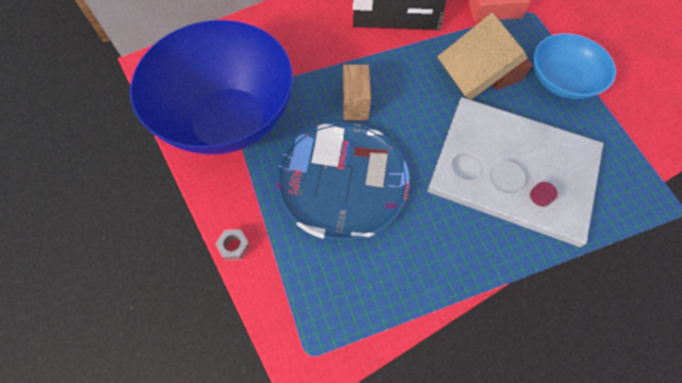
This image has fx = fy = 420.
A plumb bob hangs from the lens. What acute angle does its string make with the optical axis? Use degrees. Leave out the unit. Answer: 25
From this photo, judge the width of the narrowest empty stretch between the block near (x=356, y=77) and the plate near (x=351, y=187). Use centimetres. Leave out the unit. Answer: 1.1
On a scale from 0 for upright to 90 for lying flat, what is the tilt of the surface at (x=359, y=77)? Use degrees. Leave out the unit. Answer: 90
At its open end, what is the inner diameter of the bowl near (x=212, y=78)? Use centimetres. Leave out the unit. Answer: 18.6
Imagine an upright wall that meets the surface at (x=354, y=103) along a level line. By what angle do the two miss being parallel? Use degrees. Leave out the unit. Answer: 1
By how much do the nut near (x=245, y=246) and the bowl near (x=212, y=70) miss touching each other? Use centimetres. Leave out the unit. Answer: 8.9
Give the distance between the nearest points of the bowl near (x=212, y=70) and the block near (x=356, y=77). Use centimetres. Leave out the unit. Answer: 6.7
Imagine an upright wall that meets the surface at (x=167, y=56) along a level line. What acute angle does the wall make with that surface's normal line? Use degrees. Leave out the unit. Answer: 69
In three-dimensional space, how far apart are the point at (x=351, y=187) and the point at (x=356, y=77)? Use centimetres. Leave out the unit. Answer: 14.4
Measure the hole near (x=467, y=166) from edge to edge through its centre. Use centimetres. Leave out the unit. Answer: 3.9
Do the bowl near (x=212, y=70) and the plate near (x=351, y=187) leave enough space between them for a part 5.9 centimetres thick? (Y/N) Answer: N
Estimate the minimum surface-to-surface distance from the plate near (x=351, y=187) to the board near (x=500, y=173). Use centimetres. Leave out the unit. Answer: 2.5
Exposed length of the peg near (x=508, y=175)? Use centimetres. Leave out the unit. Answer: 0.7
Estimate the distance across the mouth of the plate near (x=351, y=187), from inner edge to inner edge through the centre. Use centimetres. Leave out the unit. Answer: 15.6
